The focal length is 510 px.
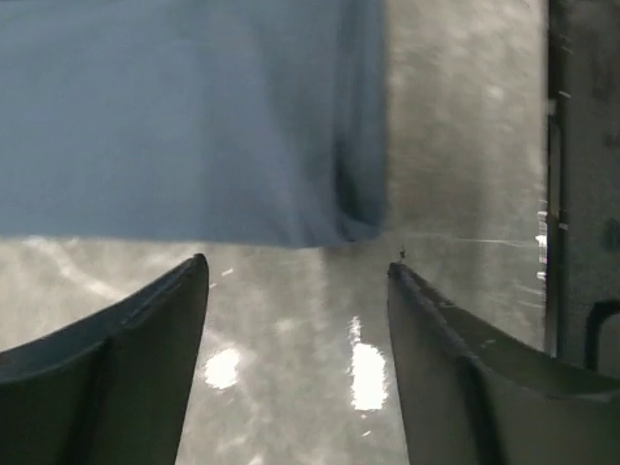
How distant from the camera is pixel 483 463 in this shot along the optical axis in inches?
2.56

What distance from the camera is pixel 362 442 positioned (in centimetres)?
21.4

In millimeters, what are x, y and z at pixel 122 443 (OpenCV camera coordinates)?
(-32, 36, 89)

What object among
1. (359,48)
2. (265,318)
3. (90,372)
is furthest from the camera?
(265,318)

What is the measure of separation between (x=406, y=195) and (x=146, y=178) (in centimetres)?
11.9

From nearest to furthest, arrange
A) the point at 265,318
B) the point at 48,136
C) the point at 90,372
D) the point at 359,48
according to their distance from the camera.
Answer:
1. the point at 90,372
2. the point at 359,48
3. the point at 265,318
4. the point at 48,136

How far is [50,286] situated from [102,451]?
7.97 inches

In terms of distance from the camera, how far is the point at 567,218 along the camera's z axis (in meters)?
0.182

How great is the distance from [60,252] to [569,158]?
233 mm

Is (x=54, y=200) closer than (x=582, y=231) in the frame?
No

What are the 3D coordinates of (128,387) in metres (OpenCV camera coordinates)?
(-0.032, 0.027, 0.092)

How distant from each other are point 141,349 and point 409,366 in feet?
0.191

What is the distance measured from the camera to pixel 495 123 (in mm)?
188

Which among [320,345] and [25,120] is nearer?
[320,345]

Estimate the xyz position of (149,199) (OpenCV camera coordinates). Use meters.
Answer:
(-0.074, -0.015, 0.236)

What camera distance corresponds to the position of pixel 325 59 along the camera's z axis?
0.206 m

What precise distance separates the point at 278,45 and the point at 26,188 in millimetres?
150

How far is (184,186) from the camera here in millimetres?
229

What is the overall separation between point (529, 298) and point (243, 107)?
0.138m

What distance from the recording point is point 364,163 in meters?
0.204

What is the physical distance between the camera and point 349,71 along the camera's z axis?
203 mm

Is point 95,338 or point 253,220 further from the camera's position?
point 253,220

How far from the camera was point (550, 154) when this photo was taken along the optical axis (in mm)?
183
